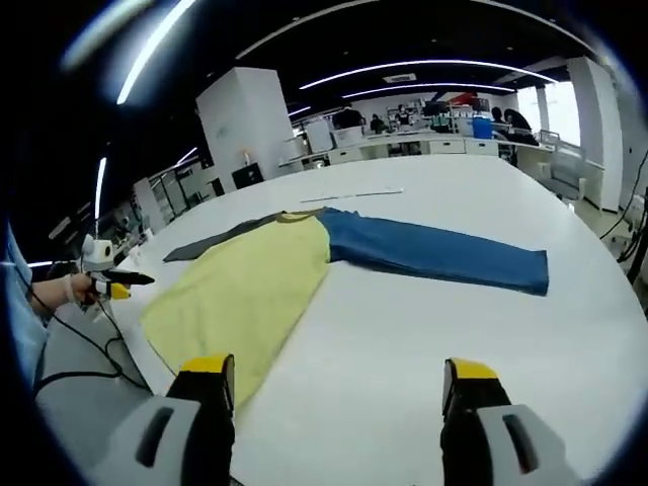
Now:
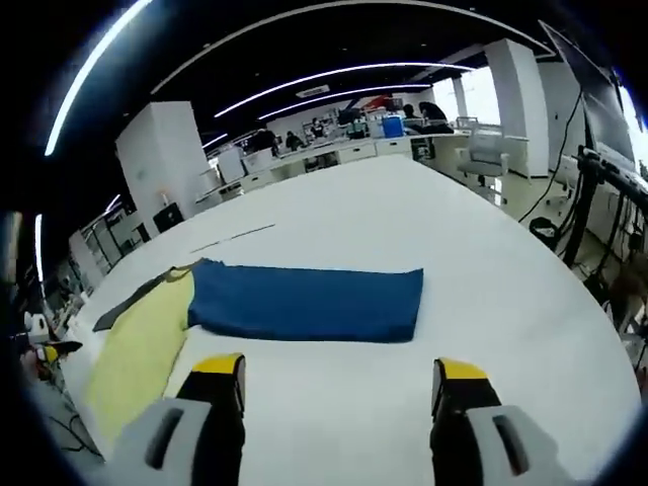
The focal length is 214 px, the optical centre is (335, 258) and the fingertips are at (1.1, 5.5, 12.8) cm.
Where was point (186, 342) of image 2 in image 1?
[329, 274]
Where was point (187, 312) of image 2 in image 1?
[329, 247]
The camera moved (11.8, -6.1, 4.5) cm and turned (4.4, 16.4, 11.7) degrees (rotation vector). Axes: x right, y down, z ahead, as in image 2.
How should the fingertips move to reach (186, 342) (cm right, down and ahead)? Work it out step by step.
In image 1: (329, 274)
Lens distortion: too large to triangulate
Depth: about 21.8 cm
Right of the camera: about -19.7 cm
Down from the camera: about 11.2 cm
Offset = (right, down, depth) - fingertips = (-19.7, 11.2, 21.8) - (1.1, 5.5, 12.8) = (-20.8, 5.7, 9.0) cm
Between the fingers? no
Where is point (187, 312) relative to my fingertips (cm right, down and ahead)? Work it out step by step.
In image 1: (329, 247)
Lens distortion: too large to triangulate
Depth: about 25.1 cm
Right of the camera: about -21.5 cm
Down from the camera: about 7.8 cm
Offset = (right, down, depth) - fingertips = (-21.5, 7.8, 25.1) - (1.1, 5.5, 12.8) = (-22.6, 2.3, 12.3) cm
Between the fingers? no
